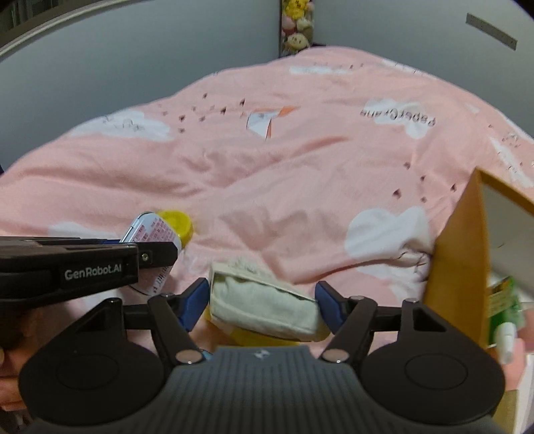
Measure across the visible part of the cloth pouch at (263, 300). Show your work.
Real span ≈ 5.3 cm
Edge pixels: (209, 299), (316, 302)
Span in pixels = sqrt((316 - 209)^2 + (302 - 299)^2) = 107 px
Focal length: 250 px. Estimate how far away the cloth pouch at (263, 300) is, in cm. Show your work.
Depth = focal length * real span / span in pixels = 250 * 5.3 / 107 = 12.4 cm
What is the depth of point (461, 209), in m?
0.199
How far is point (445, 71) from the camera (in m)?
1.193
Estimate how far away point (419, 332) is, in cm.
6.1
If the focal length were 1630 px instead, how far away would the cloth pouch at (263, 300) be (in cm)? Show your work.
Depth = focal length * real span / span in pixels = 1630 * 5.3 / 107 = 80.7 cm
